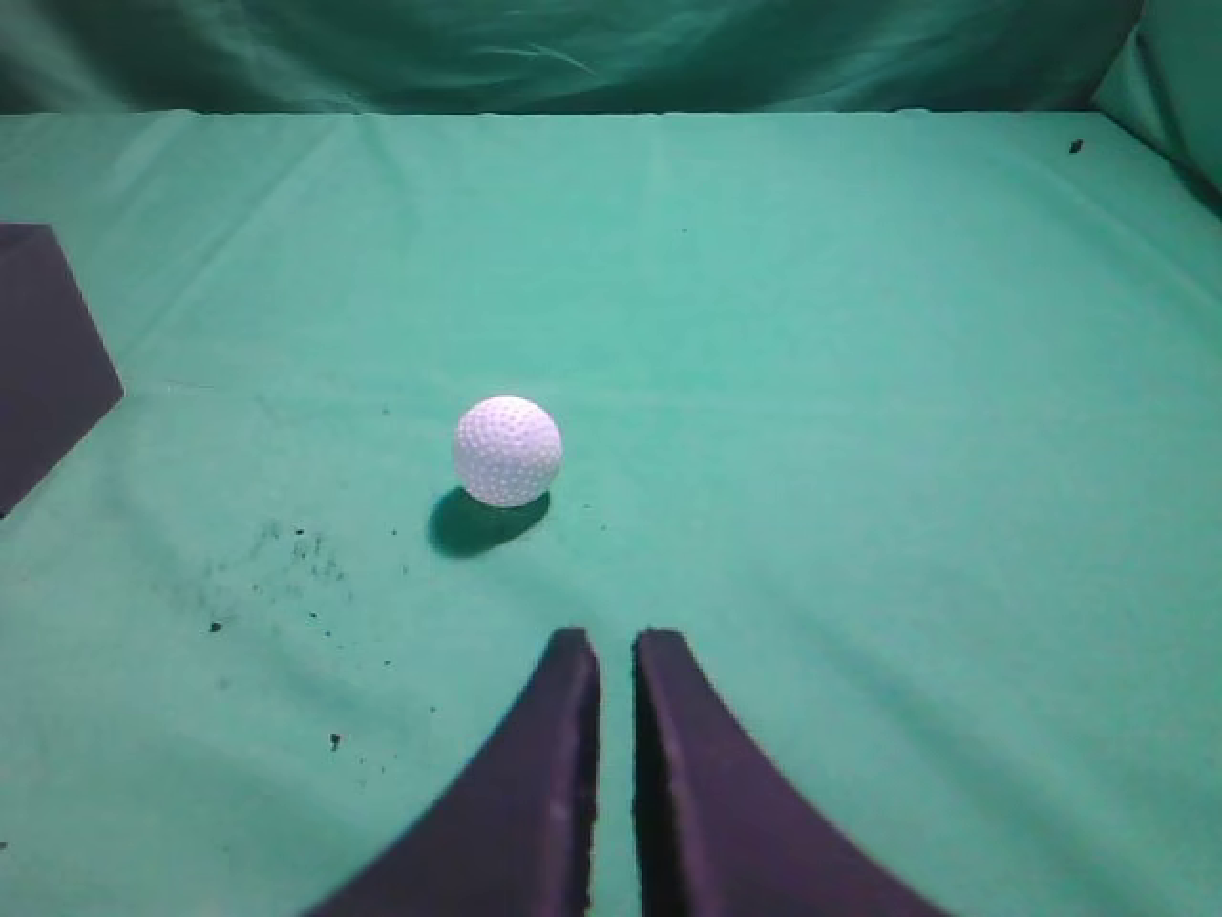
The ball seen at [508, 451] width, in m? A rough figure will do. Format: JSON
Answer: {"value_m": 0.04}
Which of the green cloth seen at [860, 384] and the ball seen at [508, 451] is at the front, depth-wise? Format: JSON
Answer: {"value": "ball"}
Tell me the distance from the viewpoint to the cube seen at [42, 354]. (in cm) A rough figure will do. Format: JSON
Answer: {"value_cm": 36}
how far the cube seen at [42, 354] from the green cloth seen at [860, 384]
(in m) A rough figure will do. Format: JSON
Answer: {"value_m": 0.32}
